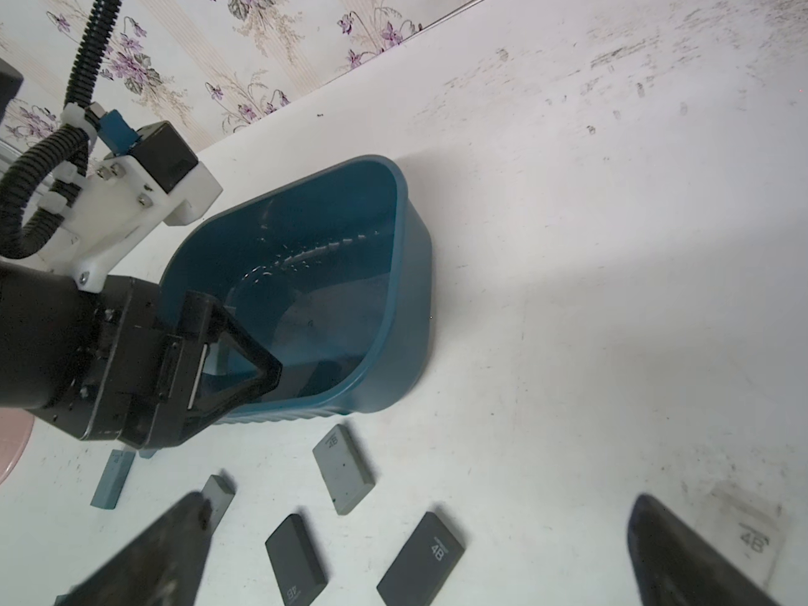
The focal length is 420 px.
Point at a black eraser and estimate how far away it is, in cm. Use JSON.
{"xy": [429, 555], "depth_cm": 21.6}
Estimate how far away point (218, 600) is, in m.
0.276
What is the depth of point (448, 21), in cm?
45.0
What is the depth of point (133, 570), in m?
0.071
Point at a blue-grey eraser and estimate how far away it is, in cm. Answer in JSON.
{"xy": [118, 466], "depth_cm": 37.6}
